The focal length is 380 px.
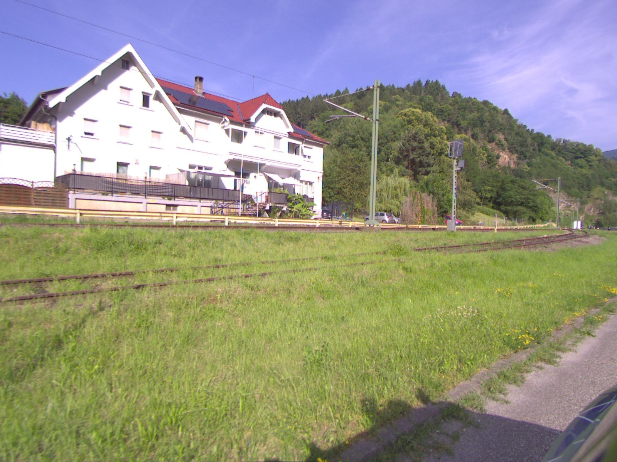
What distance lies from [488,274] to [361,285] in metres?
4.32

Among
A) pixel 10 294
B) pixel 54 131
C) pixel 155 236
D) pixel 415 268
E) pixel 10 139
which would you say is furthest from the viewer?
pixel 54 131

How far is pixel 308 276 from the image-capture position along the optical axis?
276 inches

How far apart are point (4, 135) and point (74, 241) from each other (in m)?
19.1

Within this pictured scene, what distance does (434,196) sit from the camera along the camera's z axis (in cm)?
5038

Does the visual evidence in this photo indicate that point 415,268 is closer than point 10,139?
Yes

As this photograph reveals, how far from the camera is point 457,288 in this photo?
884 centimetres

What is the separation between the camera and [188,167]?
31.0 meters

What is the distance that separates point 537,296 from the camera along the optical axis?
7554mm

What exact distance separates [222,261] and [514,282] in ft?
22.4

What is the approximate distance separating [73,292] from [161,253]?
499 centimetres

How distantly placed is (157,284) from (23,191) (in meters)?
19.7

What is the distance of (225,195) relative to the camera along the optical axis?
2965 cm

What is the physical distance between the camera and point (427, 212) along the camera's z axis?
48.6 meters

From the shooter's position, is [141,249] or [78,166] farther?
[78,166]

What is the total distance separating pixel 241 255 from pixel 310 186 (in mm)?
31828

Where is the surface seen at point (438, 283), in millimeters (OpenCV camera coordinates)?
(2822, 1102, 8576)

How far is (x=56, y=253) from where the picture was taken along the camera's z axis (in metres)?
8.55

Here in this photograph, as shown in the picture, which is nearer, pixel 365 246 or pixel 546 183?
pixel 365 246

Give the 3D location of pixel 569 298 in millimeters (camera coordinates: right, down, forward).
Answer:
(4676, 1178, 7252)

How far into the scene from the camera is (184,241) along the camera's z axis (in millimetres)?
11059

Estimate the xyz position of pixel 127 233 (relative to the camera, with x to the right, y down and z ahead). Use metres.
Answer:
(-5.09, 0.07, 10.43)

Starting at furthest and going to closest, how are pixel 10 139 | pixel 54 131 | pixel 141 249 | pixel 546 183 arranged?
pixel 546 183
pixel 54 131
pixel 10 139
pixel 141 249
